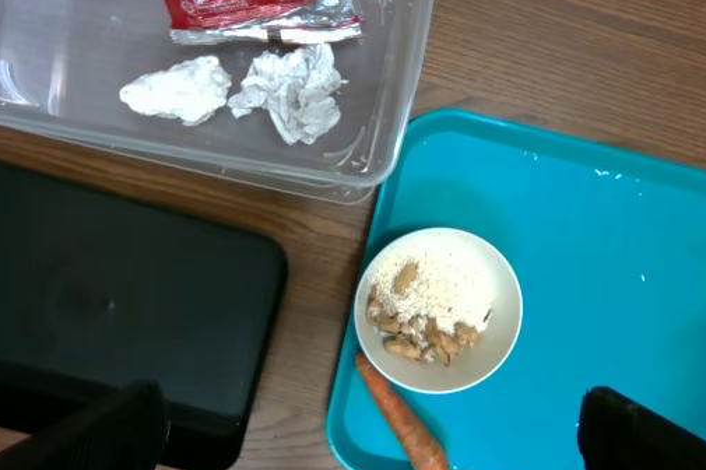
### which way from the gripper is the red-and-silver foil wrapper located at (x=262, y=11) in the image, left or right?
Left

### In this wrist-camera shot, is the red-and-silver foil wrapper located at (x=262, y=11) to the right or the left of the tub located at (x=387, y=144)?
Left

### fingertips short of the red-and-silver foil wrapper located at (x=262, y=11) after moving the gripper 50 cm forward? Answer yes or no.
No

